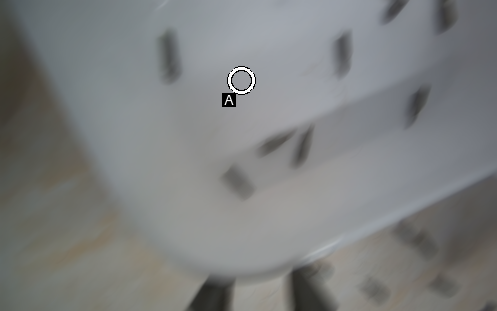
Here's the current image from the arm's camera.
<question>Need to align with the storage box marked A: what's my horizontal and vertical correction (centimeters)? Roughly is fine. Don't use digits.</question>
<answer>One centimetre left, eight centimetres up.</answer>
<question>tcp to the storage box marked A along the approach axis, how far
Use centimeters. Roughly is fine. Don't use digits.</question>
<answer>Seven centimetres.</answer>
